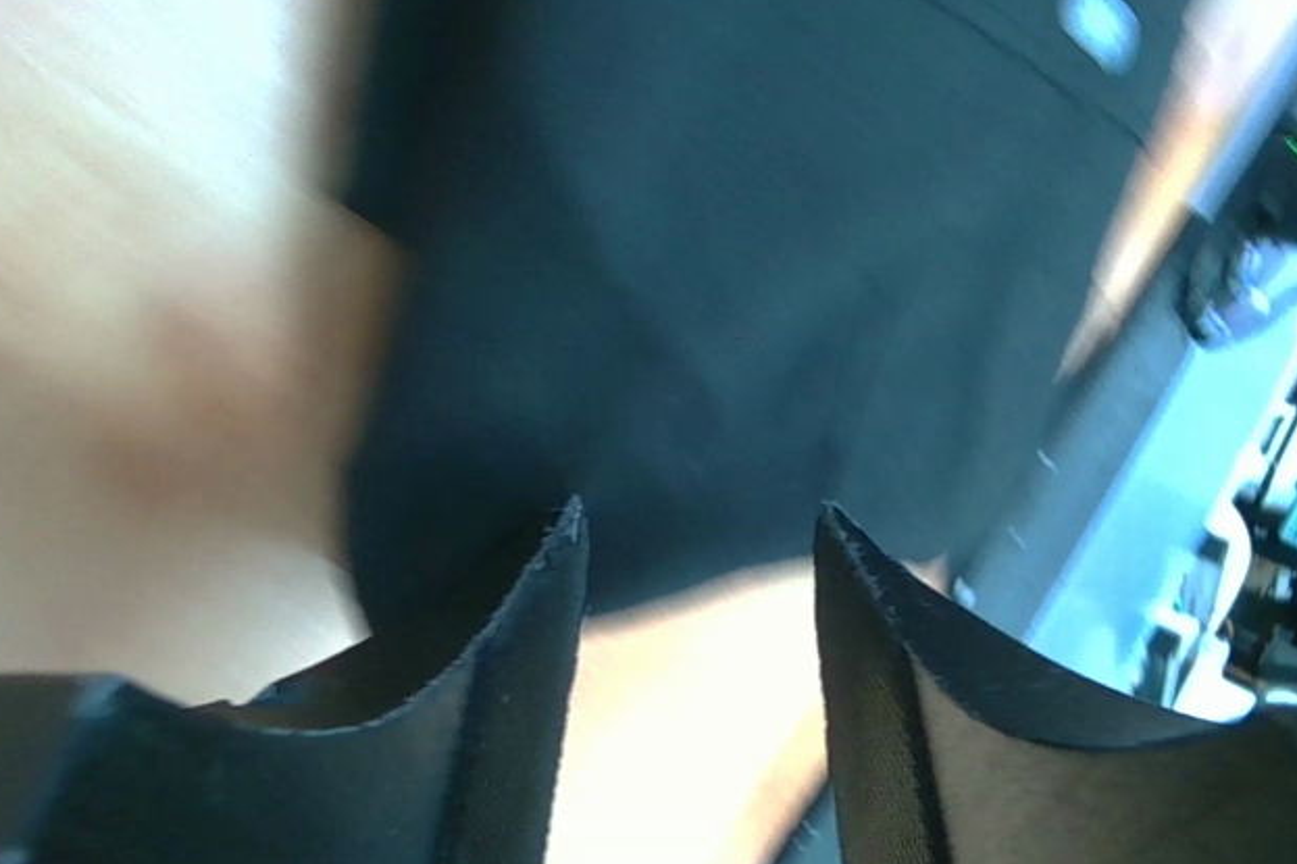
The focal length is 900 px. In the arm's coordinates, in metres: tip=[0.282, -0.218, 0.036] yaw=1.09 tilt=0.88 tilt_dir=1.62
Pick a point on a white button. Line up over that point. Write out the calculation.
White button: at (1100, 13)
Where the gripper would land: (605, 471)
Error right in the picture: about 0.174 m
Error up in the picture: about 0.071 m
Picture right, in the arm's axes = (cos(yaw), sin(yaw)) = (cos(1.09), sin(1.09)) = (0.462, 0.887)
Picture up, in the arm's axes = (-sin(yaw), cos(yaw)) = (-0.887, 0.462)
Move = error right * picture right + error up * picture up = 0.174 * (0.462, 0.887) + 0.071 * (-0.887, 0.462) = (0.017, 0.187) m
New position = tip + move = (0.282, -0.218) + (0.017, 0.187) = (0.299, -0.031) m
Distance to move = sqrt(0.017^2 + 0.187^2) = 0.188 m
Lined up to begin with (within 0.02 m)? 0.188 >= 0.02, so no
